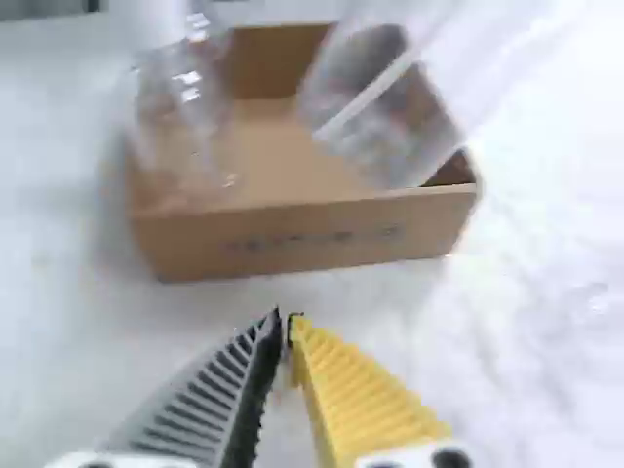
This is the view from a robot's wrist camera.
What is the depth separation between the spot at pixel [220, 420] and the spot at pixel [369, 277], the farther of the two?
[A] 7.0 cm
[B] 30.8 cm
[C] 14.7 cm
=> C
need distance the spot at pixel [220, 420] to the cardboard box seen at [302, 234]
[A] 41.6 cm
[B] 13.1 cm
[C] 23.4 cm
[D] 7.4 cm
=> B
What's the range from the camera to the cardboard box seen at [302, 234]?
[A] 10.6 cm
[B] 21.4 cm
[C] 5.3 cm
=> B
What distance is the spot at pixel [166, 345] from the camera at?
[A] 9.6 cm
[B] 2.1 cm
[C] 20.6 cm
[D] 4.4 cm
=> C
